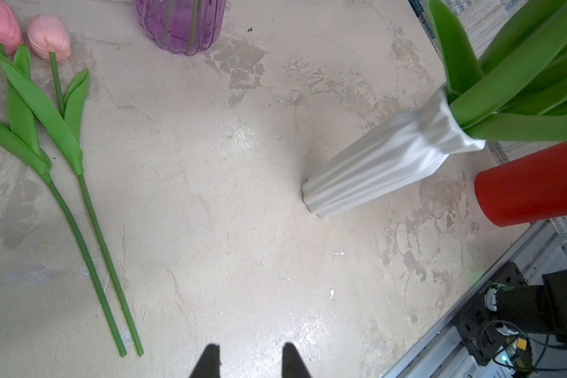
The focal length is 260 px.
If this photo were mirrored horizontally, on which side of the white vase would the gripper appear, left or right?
right

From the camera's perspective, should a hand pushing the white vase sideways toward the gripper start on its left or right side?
right

